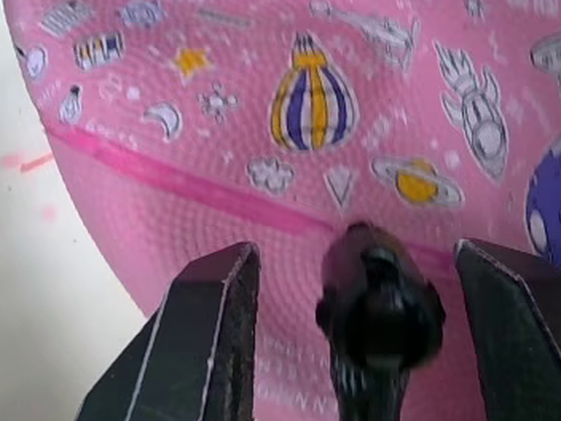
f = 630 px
3D distance between pixel <201, 410> and pixel <69, 50>: 9.8cm.
farther object (pixel <498, 251> | pixel <335, 2>): Pixel <335, 2>.
depth of pixel <201, 410>: 6.2cm.
pixel <298, 192> distance to camera: 12.3cm.
distance between pixel <335, 2> and pixel <121, 188>: 5.7cm.
point-to-point distance pixel <309, 152>–pixel <498, 251>: 4.8cm.
